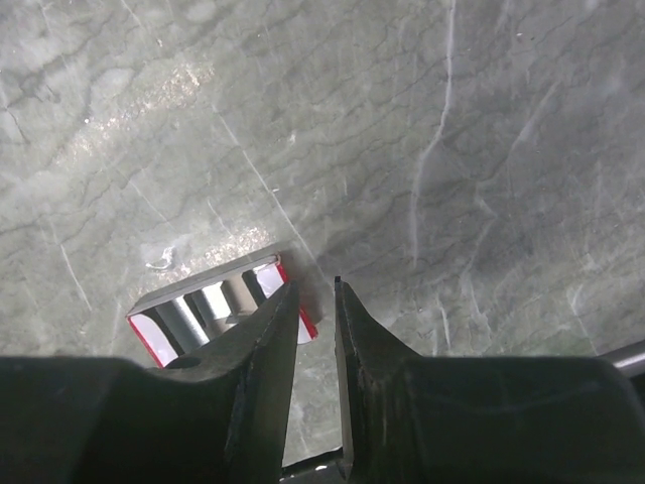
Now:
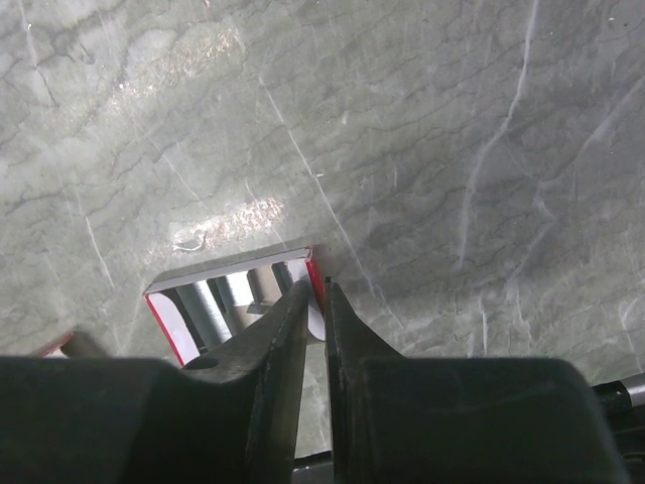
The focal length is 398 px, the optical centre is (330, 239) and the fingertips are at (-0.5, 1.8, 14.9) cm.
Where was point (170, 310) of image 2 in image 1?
[153, 329]
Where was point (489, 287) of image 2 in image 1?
[444, 284]
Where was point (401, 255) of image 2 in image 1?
[359, 260]
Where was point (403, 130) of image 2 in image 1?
[347, 144]
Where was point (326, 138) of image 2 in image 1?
[278, 156]
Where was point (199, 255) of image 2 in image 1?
[170, 273]
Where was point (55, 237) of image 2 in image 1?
[32, 265]
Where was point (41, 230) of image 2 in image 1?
[19, 260]
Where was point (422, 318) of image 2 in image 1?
[386, 318]
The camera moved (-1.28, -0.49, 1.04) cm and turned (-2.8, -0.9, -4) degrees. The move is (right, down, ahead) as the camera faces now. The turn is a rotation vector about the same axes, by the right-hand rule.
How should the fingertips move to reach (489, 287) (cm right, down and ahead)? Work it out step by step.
Match in image 1: (444, 284)
Lens distortion: small
With the camera's turn undone = (444, 284) rotated by (2.8, 0.9, 4) degrees = (447, 273)
Shift in x = 447 − 489 = -42 px
Pixels from centre = 447 − 330 = 117 px
Depth = (focal length × move right − pixels from centre × move ahead) ÷ shift = (398 × (-1.28) − 117 × 1.04) ÷ (-42) = (-509.44 − 121.68) ÷ (-42) = -631.12 ÷ (-42) = 15.0 cm
Right of the camera = (x − centre x) × depth ÷ focal length = (489 − 330) × 15.0 ÷ 398 = 6.0 cm
Down from the camera = (y − centre y) × depth ÷ focal length = (287 − 239) × 15.0 ÷ 398 = 1.8 cm
Offset = (right, down, depth) − fingertips = (6.0, 1.8, 15.0) − (-0.5, 1.8, 14.9) = (6.5, 0.0, 0.1) cm
Would closing now pinch that exact spot? no
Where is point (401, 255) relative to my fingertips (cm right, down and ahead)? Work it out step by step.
Match in image 1: (359, 260)
Lens distortion: small
With the camera's turn undone = (359, 260) rotated by (2.8, 0.9, 4) degrees = (364, 243)
Shift in x = 364 − 401 = -37 px
Pixels from centre = 364 − 330 = 34 px
Depth = (focal length × move right − pixels from centre × move ahead) ÷ shift = (398 × (-1.28) − 34 × 1.04) ÷ (-37) = (-509.44 − 35.36) ÷ (-37) = -544.8 ÷ (-37) = 14.7 cm
Right of the camera = (x − centre x) × depth ÷ focal length = (401 − 330) × 14.7 ÷ 398 = 2.6 cm
Down from the camera = (y − centre y) × depth ÷ focal length = (255 − 239) × 14.7 ÷ 398 = 0.6 cm
Offset = (right, down, depth) − fingertips = (2.6, 0.6, 14.7) − (-0.5, 1.8, 14.9) = (3.1, -1.2, -0.2) cm
Would closing now pinch that exact spot? maybe
